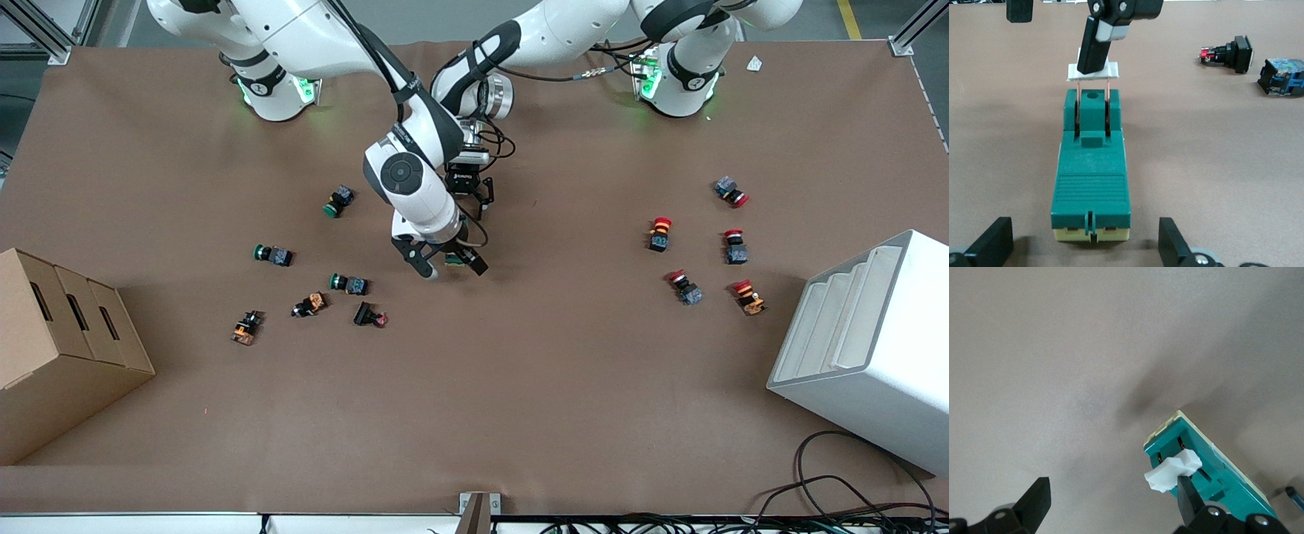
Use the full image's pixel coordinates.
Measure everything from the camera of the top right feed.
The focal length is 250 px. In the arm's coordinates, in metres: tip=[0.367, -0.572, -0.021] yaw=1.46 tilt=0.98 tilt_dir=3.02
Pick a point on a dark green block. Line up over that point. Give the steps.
Dark green block: pixel (1090, 181)
Going straight down, the gripper lands at: (1086, 232)
Gap right in the image ≈ 0.004 m
Gap up in the image ≈ 0.009 m
Image right, in the arm's axes = (cos(yaw), sin(yaw)) = (cos(1.46), sin(1.46)) = (0.111, 0.994)
Image up, in the arm's axes = (-sin(yaw), cos(yaw)) = (-0.994, 0.111)
Move = gap right * image right + gap up * image up = 0.004 * (0.111, 0.994) + 0.009 * (-0.994, 0.111) = (-0.009, 0.005) m
Goal = tip + move = (0.367, -0.572) + (-0.009, 0.005) = (0.358, -0.567) m
Length of the move = sqrt((-0.009)^2 + 0.005^2) = 0.010 m
Lined up to begin with (within 0.02 m)? 0.010 < 0.02, so yes
